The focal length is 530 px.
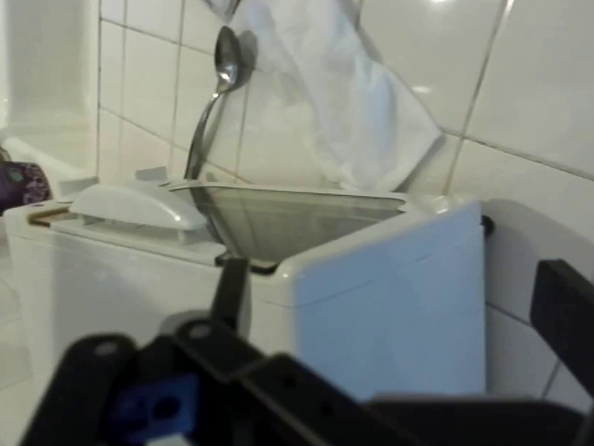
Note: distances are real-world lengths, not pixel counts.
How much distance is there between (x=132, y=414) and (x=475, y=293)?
11.44 inches

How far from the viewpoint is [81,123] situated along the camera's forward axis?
1025mm

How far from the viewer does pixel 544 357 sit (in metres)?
0.374

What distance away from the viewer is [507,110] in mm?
353

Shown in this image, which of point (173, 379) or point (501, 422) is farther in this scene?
point (173, 379)

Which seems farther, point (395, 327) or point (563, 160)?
point (563, 160)

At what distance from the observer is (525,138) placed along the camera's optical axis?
349 mm

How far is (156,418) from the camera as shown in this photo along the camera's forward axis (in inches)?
4.48

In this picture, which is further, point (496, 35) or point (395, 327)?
point (496, 35)

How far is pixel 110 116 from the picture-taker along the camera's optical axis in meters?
0.700

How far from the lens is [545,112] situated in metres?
0.338

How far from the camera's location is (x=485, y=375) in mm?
407

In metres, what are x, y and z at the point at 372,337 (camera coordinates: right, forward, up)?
(0.041, 0.291, -0.063)

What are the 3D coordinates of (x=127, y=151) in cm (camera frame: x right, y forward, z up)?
(-22.0, 68.6, 9.3)

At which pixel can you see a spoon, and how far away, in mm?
(224, 65), 509 mm

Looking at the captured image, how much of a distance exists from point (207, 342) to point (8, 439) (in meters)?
0.513

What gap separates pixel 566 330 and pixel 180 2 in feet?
1.726

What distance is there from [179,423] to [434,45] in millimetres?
336
